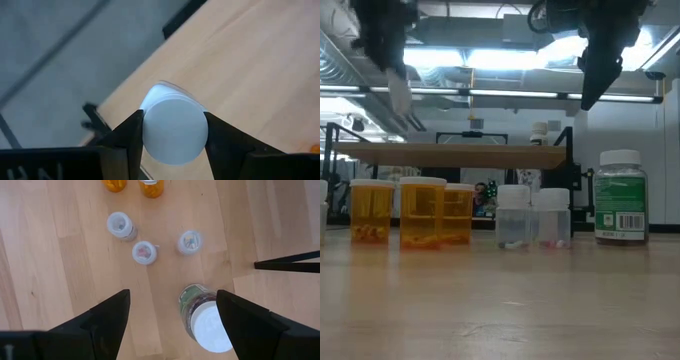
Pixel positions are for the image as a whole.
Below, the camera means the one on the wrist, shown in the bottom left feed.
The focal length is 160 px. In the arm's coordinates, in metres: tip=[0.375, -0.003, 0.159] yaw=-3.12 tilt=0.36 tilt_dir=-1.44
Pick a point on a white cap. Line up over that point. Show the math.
White cap: pixel (205, 320)
Going straight down, the gripper lands at: (170, 281)
Error right in the image ≈ 0.033 m
Error up in the image ≈ -0.032 m
Image right, in the arm's axes = (cos(yaw), sin(yaw)) = (cos(-3.12), sin(-3.12)) = (-1.000, -0.022)
Image up, in the arm's axes = (-sin(yaw), cos(yaw)) = (0.022, -1.000)
Move = error right × image right + error up × image up = 0.033 × (-1.000, -0.022) + (-0.032) × (0.022, -1.000) = (-0.034, 0.031) m
Target = tip + move = (0.375, -0.003) + (-0.034, 0.031) = (0.341, 0.028) m
Distance to move = √((-0.034)² + 0.031²) = 0.046 m
Already lined up (within 0.02 m)? 0.046 ≥ 0.02, so no
